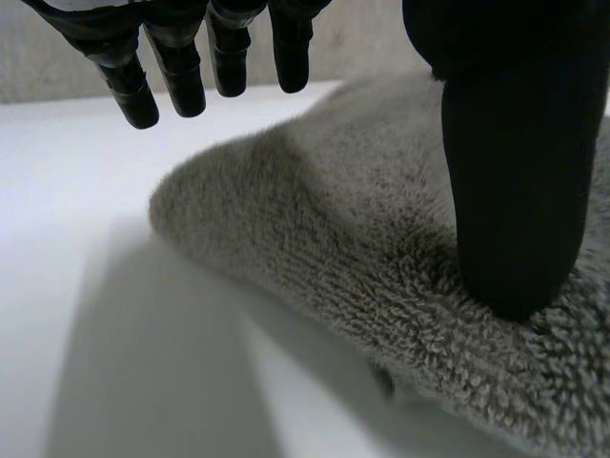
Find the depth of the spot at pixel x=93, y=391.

192 millimeters

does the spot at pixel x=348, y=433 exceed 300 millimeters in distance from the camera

no

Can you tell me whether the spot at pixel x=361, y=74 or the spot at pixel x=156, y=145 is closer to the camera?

the spot at pixel x=156, y=145

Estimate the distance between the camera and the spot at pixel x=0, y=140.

411 millimeters

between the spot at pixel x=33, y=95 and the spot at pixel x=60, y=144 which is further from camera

the spot at pixel x=33, y=95

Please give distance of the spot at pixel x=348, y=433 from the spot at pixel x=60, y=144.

420 millimeters

